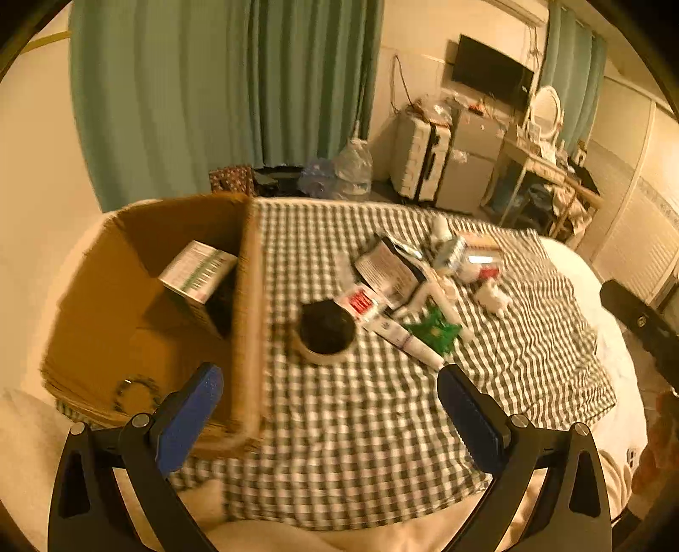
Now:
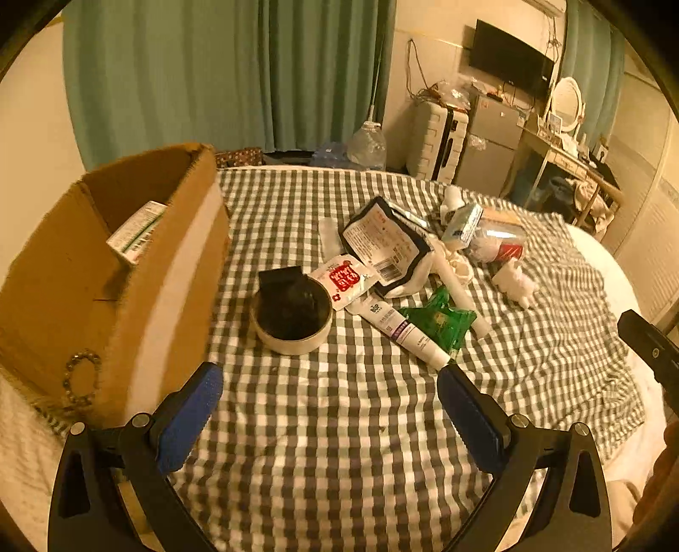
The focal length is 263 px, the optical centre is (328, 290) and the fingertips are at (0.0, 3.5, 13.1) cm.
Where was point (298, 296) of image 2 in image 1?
[333, 321]
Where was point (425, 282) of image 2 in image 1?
[422, 303]
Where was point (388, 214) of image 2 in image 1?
[392, 250]
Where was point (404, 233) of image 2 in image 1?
[405, 266]
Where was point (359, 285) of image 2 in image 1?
[373, 309]
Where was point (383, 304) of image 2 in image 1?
[391, 322]
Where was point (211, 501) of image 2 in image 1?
[278, 486]
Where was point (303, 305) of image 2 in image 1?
[336, 327]
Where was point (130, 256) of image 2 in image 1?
[192, 294]
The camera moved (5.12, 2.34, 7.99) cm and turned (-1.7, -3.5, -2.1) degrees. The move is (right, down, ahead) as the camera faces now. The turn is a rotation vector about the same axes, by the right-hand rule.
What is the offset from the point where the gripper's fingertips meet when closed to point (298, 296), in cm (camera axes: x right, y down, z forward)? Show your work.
In image 1: (333, 321)
Lens distortion: small
Without the rotation = (333, 321) rotated by (1.7, 3.5, 2.1) degrees = (348, 314)
Shift in x = 348 - 298 = 50 px
Pixels from centre = 348 - 328 = 20 px
Depth = (focal length · move right - pixels from centre · move ahead) / shift = (263 · 5.12 - 20 · 7.99) / 50 = (1346.56 - 159.8) / 50 = 1186.76 / 50 = 23.7 cm
Right of the camera = (x - centre x) · depth / focal length = (298 - 328) · 23.7 / 263 = -2.7 cm
Down from the camera = (y - centre y) · depth / focal length = (296 - 290) · 23.7 / 263 = 0.5 cm
From the fingertips = (right, down, depth) - fingertips = (-2.7, 0.5, 23.7) - (0.0, 3.5, 13.1) = (-2.7, -3.0, 10.6) cm
Would the fingertips close on that exact spot? no
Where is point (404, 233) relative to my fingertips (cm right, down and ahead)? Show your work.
In image 1: (405, 266)
Lens distortion: small
Without the rotation = (405, 266) rotated by (1.7, 3.5, 2.1) degrees = (424, 261)
Shift in y = 261 - 233 = 28 px
Pixels from centre = 261 - 290 = -29 px
Depth = (focal length · move down - pixels from centre · move ahead) / shift = (263 · 2.34 - (-29) · 7.99) / 28 = (615.42 - (-231.71)) / 28 = 847.13 / 28 = 30.3 cm
Right of the camera ≈ 9.2 cm
Down from the camera ≈ -6.9 cm
From the fingertips = (right, down, depth) - fingertips = (9.2, -6.9, 30.3) - (0.0, 3.5, 13.1) = (9.2, -10.4, 17.2) cm
Would the fingertips close on that exact spot? no
